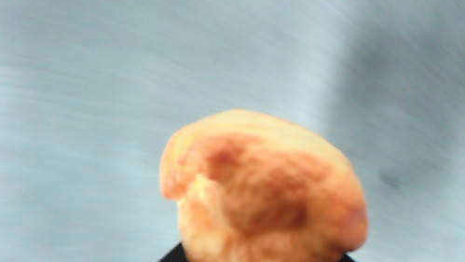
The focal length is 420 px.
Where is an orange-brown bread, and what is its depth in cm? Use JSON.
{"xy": [265, 221], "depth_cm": 8.4}
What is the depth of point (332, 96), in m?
0.198
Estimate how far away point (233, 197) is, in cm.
8.4
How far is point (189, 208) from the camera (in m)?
0.089
